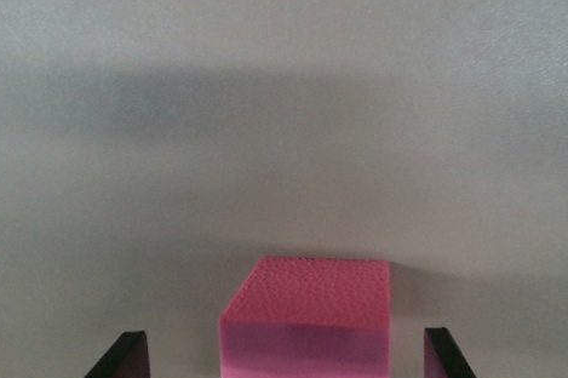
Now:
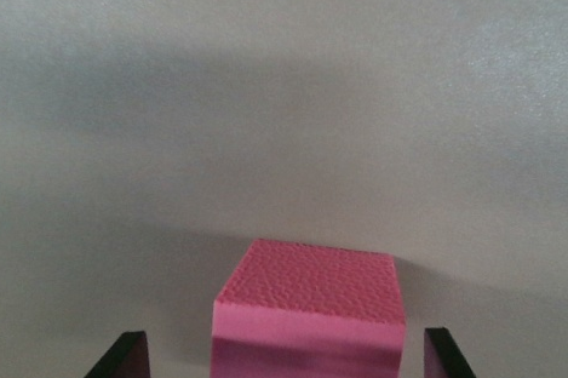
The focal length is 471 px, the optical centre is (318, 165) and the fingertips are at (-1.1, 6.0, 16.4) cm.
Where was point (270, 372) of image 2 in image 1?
out of view
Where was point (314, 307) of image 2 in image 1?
[308, 317]
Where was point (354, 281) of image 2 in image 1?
[348, 290]
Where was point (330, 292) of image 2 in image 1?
[324, 302]
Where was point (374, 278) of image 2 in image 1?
[368, 285]
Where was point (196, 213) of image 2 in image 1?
[206, 235]
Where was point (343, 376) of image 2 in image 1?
out of view
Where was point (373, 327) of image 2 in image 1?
[362, 333]
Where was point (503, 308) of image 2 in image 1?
[500, 303]
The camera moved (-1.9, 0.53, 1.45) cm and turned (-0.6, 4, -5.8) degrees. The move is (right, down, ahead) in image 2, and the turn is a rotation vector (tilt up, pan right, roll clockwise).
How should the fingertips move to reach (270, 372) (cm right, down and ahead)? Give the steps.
Same point in image 1: out of view, so can't triangulate
Depth by eye ≈ 14.8 cm
Right of the camera = (x - centre x) * depth / focal length = (270 - 318) * 14.8 / 471 = -1.5 cm
Down from the camera = (y - centre y) * depth / focal length = (372 - 165) * 14.8 / 471 = 6.5 cm
Offset = (right, down, depth) - fingertips = (-1.5, 6.5, 14.8) - (-1.1, 6.0, 16.4) = (-0.4, 0.5, -1.6) cm
Would the fingertips close on that exact spot? yes
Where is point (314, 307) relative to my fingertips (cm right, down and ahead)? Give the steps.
Same point in image 1: (308, 317)
Lens distortion: small
With the camera's turn undone = (308, 317) rotated by (0.6, -4, 5.8) degrees = (260, 309)
Parallax in x = 260 - 314 = -54 px
Pixels from centre = 260 - 318 = -58 px
Depth = (focal length * move right - pixels from centre * move ahead) / parallax = (471 * (-1.9) - (-58) * 1.45) / (-54) = (-894.9 - (-84.1)) / (-54) = -810.8 / (-54) = 15.0 cm
Right of the camera = (x - centre x) * depth / focal length = (314 - 318) * 15.0 / 471 = -0.1 cm
Down from the camera = (y - centre y) * depth / focal length = (307 - 165) * 15.0 / 471 = 4.5 cm
Offset = (right, down, depth) - fingertips = (-0.1, 4.5, 15.0) - (-1.1, 6.0, 16.4) = (1.0, -1.5, -1.4) cm
Would the fingertips close on that exact spot? maybe
